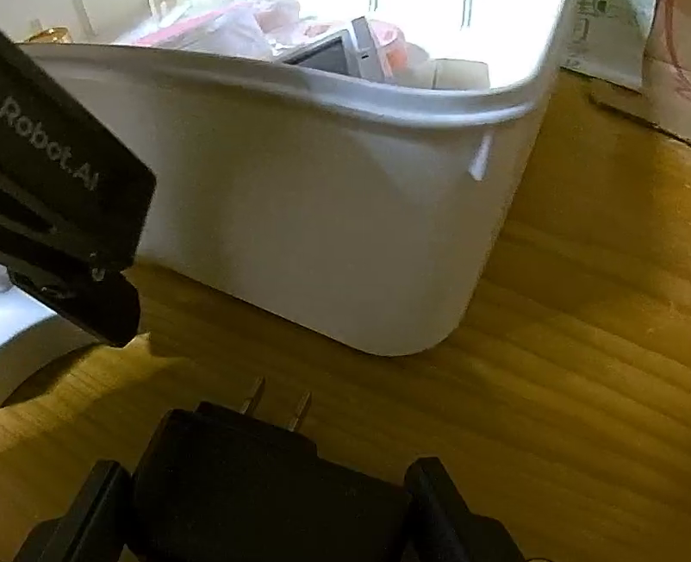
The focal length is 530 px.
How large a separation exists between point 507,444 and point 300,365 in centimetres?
6.1

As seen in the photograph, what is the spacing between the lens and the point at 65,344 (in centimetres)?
14.2

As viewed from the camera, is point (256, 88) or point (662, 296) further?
point (662, 296)

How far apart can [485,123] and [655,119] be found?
0.22m

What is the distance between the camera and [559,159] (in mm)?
208

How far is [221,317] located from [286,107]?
86mm

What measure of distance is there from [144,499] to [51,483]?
4.9 cm

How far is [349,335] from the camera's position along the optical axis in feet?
0.46

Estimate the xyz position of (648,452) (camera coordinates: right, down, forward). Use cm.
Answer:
(8.7, 4.5, 12.7)

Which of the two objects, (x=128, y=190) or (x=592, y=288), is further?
(x=592, y=288)

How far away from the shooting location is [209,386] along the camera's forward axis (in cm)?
14.3

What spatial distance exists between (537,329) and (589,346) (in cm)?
1.8

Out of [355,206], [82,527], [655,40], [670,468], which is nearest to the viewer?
[82,527]

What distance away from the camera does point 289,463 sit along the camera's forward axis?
105mm

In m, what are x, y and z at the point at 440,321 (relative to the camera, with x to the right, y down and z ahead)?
(0.024, 0.010, 0.132)

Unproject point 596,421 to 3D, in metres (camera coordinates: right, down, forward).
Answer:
(0.072, 0.037, 0.134)

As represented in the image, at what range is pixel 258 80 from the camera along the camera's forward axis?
3.32 inches

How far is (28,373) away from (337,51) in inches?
6.54

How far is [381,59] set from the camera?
0.19 m

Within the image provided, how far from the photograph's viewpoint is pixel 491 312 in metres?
0.16

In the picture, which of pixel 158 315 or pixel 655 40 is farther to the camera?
pixel 655 40

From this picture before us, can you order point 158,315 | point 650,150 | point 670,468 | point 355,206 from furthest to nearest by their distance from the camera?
point 650,150 > point 158,315 > point 670,468 > point 355,206

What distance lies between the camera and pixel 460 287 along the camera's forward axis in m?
0.13
